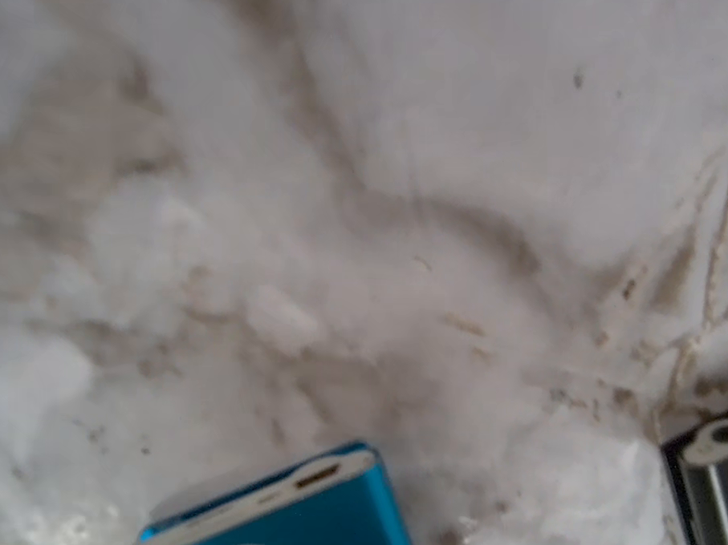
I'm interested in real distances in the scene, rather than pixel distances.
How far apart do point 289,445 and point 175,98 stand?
0.05m

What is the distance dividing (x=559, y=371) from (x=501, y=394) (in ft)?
0.04

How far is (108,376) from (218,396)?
1.6 cm

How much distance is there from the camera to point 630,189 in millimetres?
92

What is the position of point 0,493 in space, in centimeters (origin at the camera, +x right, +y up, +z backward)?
(-5.5, -3.2, -8.2)

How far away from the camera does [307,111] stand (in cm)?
8.6

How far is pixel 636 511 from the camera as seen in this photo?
0.09 m

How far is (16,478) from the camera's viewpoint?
8.2cm

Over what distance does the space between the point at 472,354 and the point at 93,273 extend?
5.9cm

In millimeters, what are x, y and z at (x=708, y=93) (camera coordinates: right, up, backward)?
(58, 28, -93)

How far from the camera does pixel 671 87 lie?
0.09m

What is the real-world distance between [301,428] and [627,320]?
60mm

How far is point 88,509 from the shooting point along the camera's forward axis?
0.08 meters

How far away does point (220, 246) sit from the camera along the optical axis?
0.279ft

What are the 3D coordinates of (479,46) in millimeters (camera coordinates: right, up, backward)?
(18, 31, -88)

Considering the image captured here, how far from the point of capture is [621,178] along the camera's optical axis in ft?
0.30

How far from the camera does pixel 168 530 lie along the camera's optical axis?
81 mm

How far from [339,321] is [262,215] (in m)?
0.02
